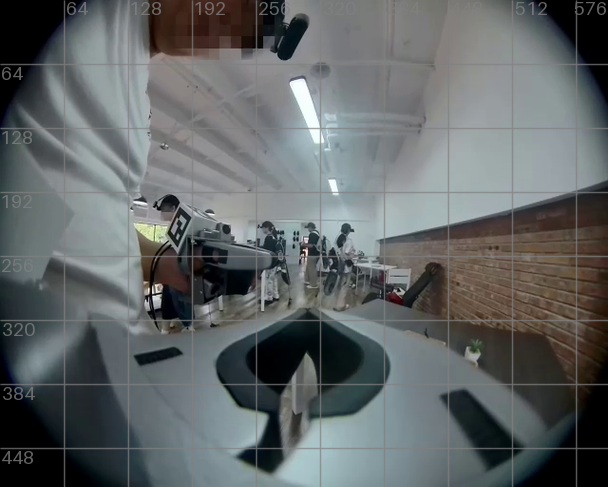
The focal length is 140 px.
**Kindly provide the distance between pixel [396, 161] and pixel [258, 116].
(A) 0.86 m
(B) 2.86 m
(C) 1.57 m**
(B)

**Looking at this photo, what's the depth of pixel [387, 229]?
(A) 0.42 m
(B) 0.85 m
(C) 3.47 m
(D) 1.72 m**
(C)

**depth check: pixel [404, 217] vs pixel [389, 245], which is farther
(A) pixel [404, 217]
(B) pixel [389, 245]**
(B)

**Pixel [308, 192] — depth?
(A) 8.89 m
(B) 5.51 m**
(B)

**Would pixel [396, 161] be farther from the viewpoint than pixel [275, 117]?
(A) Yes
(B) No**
(A)

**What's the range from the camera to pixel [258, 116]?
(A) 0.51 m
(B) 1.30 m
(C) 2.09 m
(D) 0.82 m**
(C)

